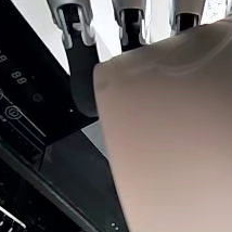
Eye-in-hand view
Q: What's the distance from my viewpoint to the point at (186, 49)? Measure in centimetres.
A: About 10.3 cm from the camera.
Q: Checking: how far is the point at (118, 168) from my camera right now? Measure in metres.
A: 0.096 m or so.
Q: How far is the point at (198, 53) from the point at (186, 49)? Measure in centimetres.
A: Around 0.5 cm, point to point.
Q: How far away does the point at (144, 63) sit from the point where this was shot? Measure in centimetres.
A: Around 10.6 cm.
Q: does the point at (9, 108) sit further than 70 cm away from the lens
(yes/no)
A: no
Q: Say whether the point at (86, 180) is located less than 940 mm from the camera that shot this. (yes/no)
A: yes
